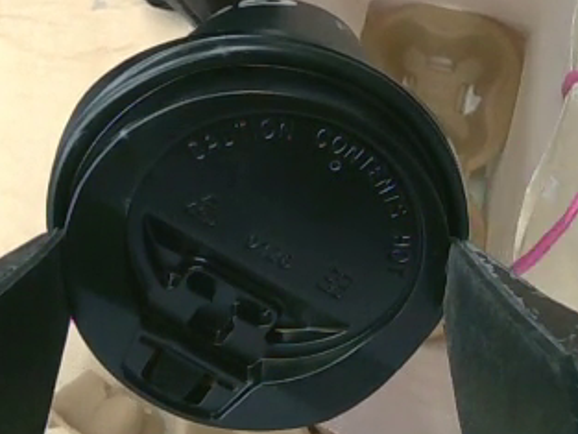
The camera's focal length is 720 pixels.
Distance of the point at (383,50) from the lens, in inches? That's 19.0 inches.
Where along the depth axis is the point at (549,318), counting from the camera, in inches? 4.0 inches from the camera.
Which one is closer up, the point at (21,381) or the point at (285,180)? The point at (21,381) sits closer.
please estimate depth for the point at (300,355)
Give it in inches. Its depth is about 6.2 inches.
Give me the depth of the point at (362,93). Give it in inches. Maybe 5.4 inches.
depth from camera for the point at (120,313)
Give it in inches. Maybe 6.0 inches.
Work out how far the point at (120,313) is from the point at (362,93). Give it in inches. I get 2.7 inches.
